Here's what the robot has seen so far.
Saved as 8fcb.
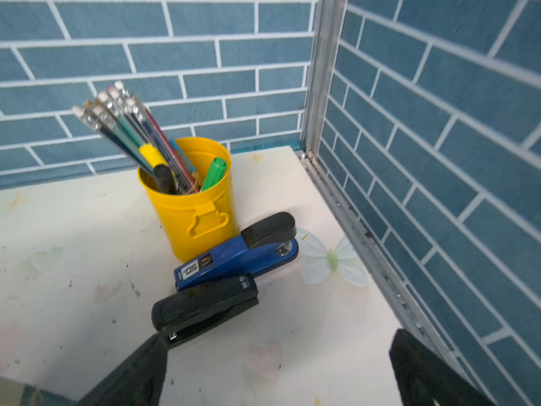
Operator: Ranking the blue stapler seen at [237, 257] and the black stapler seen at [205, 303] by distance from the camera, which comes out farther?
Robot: the blue stapler
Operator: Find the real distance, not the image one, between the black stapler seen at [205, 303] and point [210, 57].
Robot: 33.7 centimeters
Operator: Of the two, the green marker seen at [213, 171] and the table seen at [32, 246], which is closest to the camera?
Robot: the green marker
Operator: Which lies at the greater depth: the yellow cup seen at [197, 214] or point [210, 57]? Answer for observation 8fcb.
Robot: point [210, 57]
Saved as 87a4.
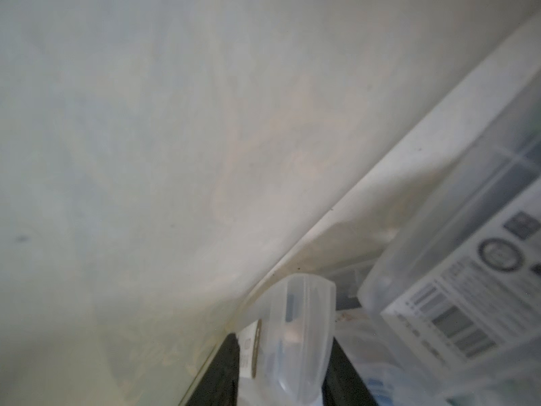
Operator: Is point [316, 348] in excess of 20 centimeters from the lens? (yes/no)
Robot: no
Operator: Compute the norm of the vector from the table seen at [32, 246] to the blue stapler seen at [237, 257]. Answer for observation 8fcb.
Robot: 28.6 centimeters
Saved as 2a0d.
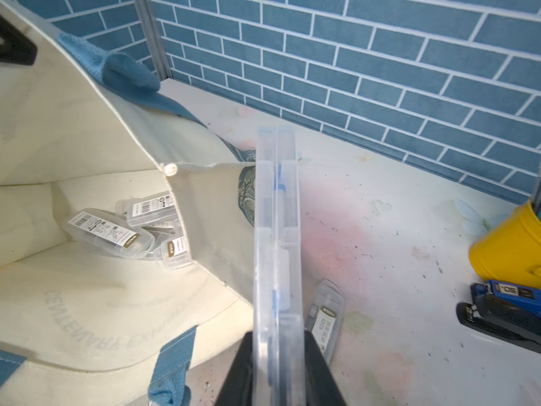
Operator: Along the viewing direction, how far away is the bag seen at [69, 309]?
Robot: 25.2 centimeters
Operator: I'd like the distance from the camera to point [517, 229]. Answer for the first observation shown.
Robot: 18.8 centimeters
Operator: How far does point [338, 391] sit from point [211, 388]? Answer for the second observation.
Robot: 3.7 centimeters
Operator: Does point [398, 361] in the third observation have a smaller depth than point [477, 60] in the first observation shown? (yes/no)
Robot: no
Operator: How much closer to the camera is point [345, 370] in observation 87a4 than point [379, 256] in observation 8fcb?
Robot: 25.4 centimeters
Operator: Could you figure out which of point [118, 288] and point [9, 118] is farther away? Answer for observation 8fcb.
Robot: point [9, 118]
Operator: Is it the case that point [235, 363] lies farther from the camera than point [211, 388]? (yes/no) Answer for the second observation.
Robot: yes
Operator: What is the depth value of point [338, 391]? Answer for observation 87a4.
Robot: 6.4 centimeters
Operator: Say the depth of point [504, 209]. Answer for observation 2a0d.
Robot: 45.2 centimeters
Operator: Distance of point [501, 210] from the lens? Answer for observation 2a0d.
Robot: 45.0 centimeters
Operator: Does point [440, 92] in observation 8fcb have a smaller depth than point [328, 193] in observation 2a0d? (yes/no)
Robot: yes
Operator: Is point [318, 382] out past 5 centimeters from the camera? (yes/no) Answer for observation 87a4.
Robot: yes
